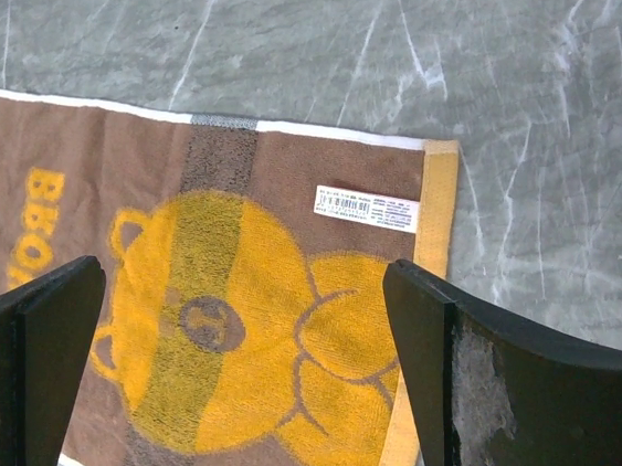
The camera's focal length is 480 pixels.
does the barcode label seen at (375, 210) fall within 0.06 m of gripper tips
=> no
